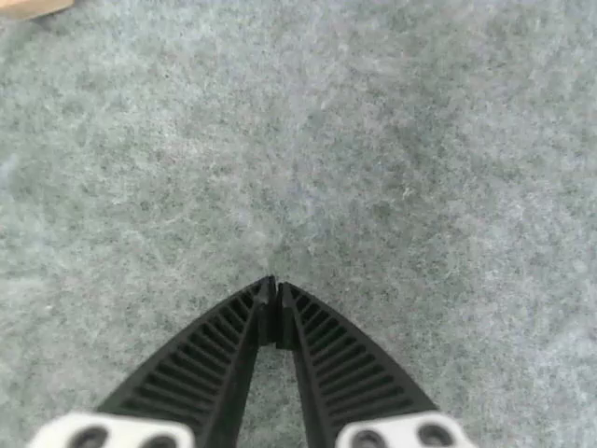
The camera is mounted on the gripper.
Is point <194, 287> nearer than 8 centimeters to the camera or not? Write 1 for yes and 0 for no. 0
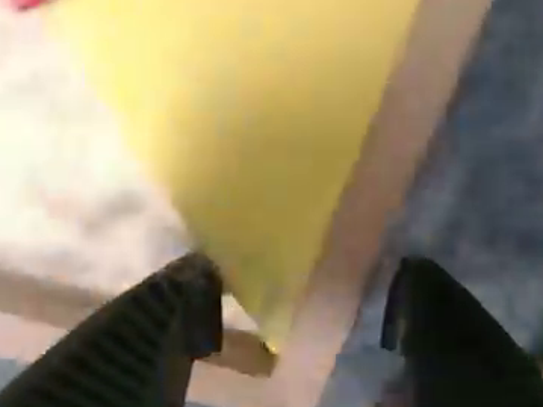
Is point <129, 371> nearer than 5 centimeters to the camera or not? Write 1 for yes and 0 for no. 0
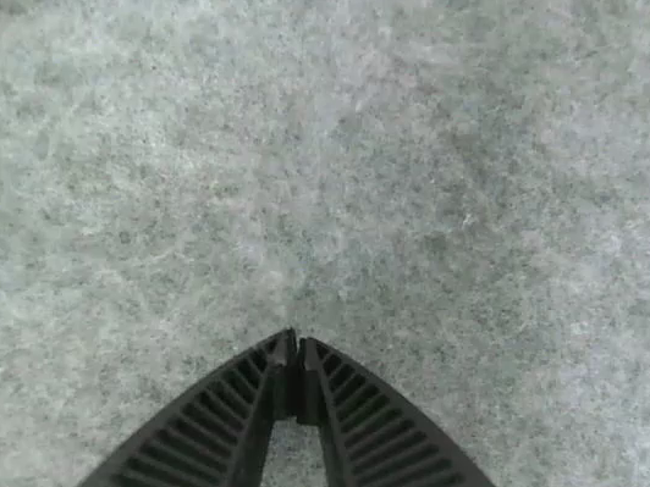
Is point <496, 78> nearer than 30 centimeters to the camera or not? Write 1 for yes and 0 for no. 1
